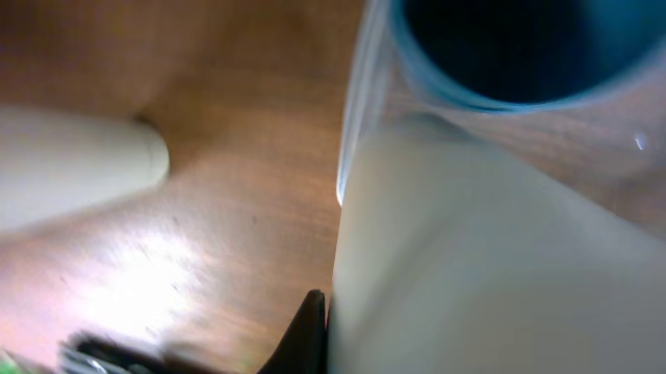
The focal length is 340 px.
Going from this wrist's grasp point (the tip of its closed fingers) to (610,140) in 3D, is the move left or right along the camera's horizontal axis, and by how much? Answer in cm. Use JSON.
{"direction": "right", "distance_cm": 22.7}

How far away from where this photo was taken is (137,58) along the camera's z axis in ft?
1.13

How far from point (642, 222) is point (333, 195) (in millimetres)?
262

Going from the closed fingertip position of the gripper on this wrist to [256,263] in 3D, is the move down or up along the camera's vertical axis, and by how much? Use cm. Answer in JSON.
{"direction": "down", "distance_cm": 4.5}

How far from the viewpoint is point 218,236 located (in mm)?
357

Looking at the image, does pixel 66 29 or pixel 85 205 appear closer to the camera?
pixel 85 205

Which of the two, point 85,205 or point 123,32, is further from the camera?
point 123,32

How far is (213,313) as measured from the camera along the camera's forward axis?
1.219ft

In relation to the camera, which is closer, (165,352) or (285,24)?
(285,24)

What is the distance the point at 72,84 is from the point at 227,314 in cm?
30.3

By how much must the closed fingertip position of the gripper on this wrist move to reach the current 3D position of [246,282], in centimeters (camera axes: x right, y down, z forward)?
(-9.3, 6.6, 26.3)

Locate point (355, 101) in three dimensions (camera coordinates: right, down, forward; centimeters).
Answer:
(1.9, -7.9, 30.7)

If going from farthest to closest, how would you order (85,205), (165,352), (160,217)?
(165,352) > (160,217) > (85,205)

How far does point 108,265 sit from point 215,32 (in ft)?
0.95

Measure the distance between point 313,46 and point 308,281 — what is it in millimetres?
228

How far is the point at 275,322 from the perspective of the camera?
0.36m

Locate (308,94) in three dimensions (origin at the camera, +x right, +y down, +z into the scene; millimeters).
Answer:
(-24, -88, 316)

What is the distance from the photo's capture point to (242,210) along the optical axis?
13.64 inches

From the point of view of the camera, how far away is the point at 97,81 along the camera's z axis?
35.8cm

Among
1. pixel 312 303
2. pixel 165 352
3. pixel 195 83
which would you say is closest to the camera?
pixel 312 303

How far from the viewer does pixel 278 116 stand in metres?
0.33

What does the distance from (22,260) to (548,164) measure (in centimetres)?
59.4

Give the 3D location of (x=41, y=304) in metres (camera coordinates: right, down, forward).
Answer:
(-0.367, 0.147, 0.419)

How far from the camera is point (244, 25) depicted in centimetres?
31.9

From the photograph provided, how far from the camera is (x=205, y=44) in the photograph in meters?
0.33

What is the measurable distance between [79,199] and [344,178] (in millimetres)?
214

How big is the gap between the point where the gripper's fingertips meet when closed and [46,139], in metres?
0.24
